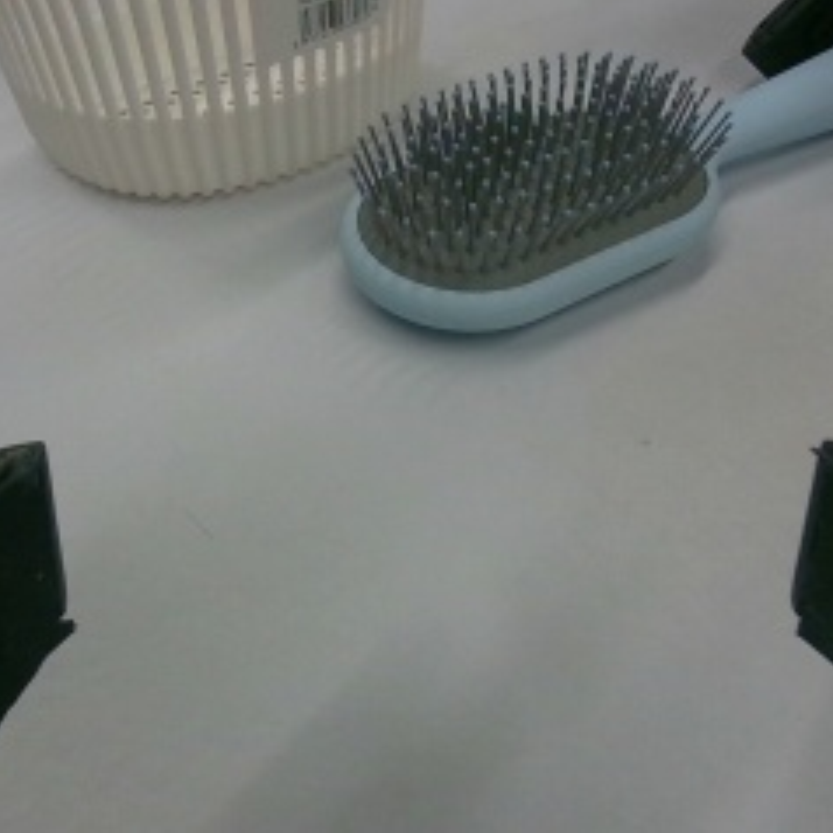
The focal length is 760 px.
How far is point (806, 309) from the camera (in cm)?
21.7
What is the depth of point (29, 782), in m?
0.13
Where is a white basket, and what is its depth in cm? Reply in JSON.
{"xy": [194, 92], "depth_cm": 22.4}
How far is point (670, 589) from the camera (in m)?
0.16
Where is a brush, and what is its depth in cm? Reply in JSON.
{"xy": [533, 180], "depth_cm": 21.3}
